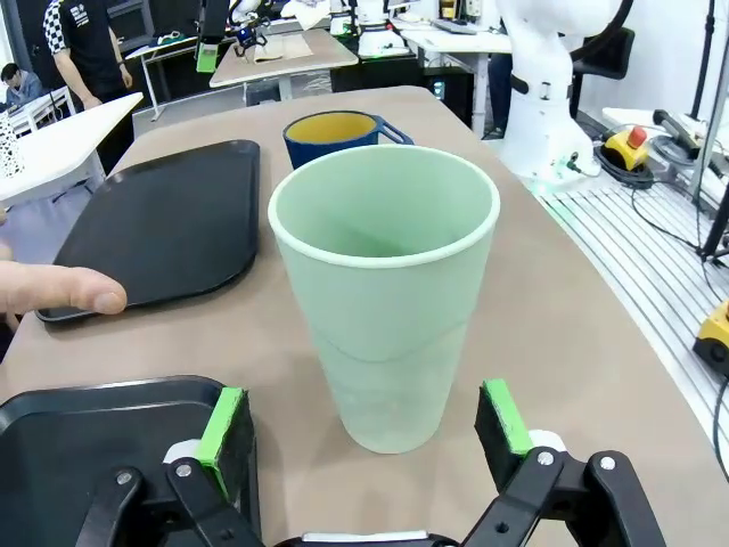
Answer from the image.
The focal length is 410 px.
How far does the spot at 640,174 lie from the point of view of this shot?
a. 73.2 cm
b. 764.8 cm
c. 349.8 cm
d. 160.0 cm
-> a
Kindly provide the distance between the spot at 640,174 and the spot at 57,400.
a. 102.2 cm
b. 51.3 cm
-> a
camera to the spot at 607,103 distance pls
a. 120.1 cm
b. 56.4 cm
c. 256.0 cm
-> c
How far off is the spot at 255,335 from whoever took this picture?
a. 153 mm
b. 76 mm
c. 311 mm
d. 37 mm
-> c
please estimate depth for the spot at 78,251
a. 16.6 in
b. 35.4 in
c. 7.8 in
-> a
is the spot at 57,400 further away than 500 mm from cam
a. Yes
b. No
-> b
